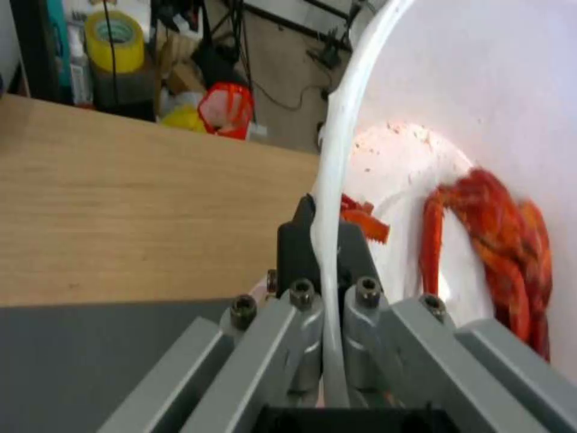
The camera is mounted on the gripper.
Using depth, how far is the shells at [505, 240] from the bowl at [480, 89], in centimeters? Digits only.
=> 8.2
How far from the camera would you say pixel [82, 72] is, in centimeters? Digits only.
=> 68.4
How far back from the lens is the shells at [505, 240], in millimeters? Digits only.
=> 202
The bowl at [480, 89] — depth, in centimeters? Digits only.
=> 20.6
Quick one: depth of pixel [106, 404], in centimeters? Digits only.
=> 30.5
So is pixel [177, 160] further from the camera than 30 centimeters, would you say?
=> Yes
